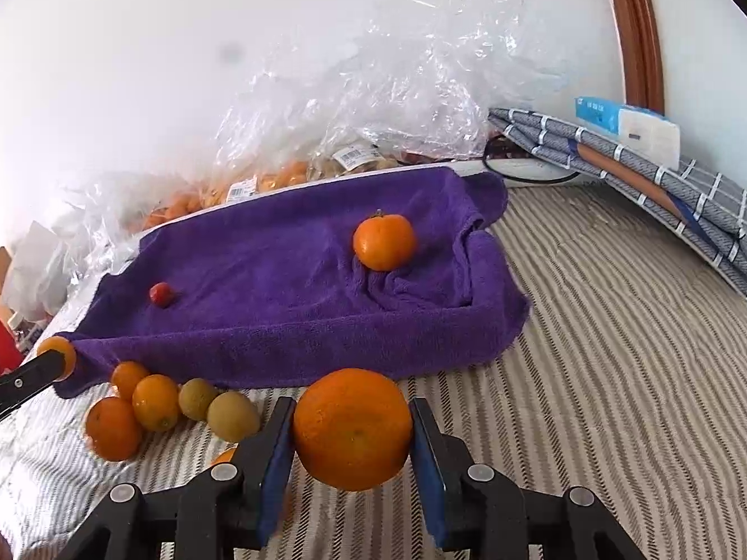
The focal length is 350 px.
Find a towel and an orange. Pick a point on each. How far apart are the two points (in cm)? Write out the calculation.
Towel: pixel (278, 303), depth ≈ 24.0 cm
Orange: pixel (353, 417), depth ≈ 9.9 cm
Difference across the image ≈ 6.6 cm
Depth difference = 24.0 - 9.9 = 14.1 cm
Straight-line distance = √(difference across the image² + depth difference²) = √(6.6² + 14.1²) = 15.6 cm
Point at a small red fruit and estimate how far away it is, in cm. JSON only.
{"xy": [163, 295], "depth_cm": 27.7}
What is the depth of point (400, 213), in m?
0.290
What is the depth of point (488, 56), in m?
0.218
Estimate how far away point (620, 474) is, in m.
0.103
